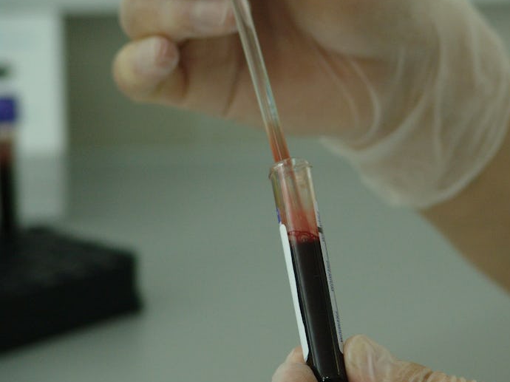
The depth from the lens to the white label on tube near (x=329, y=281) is 30.4 cm.
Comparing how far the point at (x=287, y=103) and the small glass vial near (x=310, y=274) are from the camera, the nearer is the small glass vial near (x=310, y=274).
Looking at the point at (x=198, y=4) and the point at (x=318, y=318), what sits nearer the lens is the point at (x=318, y=318).
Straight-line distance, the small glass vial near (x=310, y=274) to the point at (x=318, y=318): 1.4 cm.
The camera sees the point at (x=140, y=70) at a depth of 37.5 cm.
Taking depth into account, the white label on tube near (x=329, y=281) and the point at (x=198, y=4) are 12.1 cm apart.
